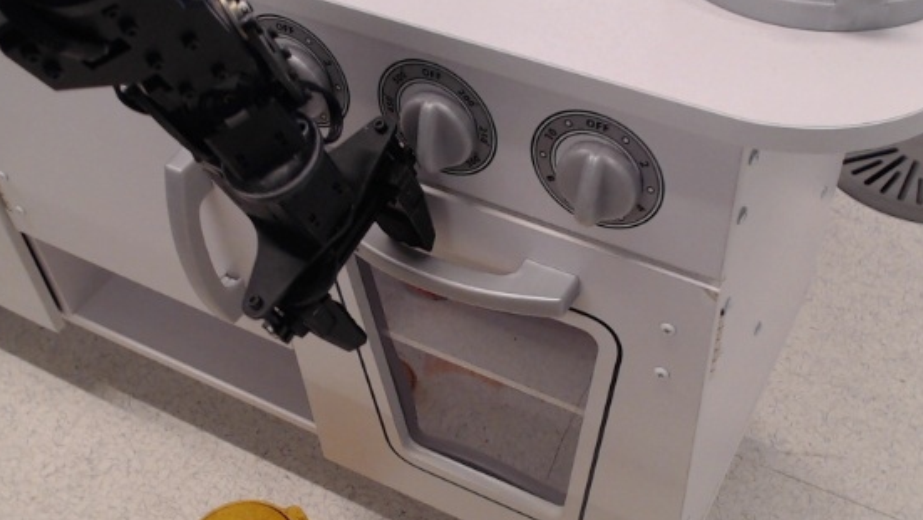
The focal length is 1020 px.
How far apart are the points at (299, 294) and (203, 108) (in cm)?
9.5
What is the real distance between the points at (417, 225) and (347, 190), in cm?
5.5
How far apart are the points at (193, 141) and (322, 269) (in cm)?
9.3
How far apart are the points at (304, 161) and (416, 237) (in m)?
0.102
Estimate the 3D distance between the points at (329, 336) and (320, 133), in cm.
9.6
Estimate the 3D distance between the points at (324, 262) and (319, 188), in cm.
4.5
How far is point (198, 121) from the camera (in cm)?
36.0
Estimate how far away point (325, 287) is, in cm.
44.0
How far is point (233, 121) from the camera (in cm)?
35.6
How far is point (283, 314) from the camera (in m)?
0.430
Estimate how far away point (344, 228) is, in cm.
42.1
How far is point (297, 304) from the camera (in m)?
0.426
